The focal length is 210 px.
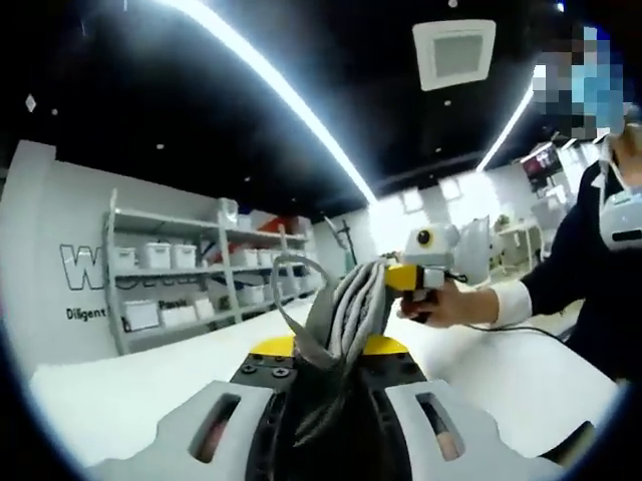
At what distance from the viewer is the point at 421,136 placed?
3269 millimetres

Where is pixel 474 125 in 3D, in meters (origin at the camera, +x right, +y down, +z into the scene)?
(2.902, -2.211, 2.889)

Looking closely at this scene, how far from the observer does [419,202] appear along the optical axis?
18.939ft

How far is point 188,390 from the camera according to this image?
29.1 centimetres

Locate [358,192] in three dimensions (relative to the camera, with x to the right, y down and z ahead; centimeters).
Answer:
(89.4, -124.8, 547.6)

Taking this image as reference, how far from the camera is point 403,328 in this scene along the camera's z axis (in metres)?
0.50

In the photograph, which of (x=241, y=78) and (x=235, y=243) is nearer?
(x=241, y=78)

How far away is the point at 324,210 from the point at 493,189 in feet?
17.16

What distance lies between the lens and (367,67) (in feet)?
5.56

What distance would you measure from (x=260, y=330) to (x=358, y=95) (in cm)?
264.9

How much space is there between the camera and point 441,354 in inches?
11.40

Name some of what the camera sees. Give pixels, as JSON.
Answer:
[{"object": "white table", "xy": [130, 396]}]

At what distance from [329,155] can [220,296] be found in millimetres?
2899

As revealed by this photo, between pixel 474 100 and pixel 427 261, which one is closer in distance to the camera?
pixel 427 261

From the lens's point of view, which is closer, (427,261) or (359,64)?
(427,261)

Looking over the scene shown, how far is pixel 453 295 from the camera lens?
0.877ft

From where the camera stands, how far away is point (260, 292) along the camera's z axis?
126.65 inches

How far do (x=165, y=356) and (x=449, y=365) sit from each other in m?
0.85
